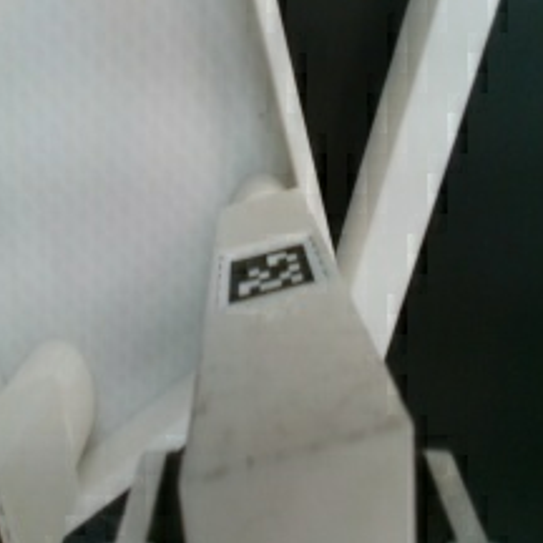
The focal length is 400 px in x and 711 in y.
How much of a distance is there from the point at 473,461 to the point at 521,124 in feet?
0.316

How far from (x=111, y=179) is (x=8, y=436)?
0.219 ft

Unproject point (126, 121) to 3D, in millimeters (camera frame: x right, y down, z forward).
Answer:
(-60, -35, 166)

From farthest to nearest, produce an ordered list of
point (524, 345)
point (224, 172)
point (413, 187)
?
point (524, 345) > point (224, 172) > point (413, 187)

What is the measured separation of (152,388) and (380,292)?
107 mm

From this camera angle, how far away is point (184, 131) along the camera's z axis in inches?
6.62

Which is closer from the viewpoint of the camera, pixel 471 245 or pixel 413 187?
pixel 413 187

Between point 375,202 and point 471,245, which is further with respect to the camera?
point 471,245

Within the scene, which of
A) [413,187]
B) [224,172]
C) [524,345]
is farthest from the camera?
[524,345]

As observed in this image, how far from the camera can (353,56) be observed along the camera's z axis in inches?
6.67

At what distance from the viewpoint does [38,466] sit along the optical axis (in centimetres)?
14.4

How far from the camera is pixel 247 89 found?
0.549 feet

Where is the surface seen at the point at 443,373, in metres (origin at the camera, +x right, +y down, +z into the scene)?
(0.085, 0.028, 0.196)

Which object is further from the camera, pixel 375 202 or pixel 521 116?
pixel 521 116

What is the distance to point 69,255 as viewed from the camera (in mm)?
174

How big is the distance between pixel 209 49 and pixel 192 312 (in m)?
0.066

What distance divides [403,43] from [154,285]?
0.120 meters

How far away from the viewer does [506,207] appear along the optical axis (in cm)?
18.5

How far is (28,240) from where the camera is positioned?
0.171 meters

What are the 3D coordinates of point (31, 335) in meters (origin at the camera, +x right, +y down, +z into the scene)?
(-0.108, 0.016, 0.178)

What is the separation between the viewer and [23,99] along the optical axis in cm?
16.1

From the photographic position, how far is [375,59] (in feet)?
0.558

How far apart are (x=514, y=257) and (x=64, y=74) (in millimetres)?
205
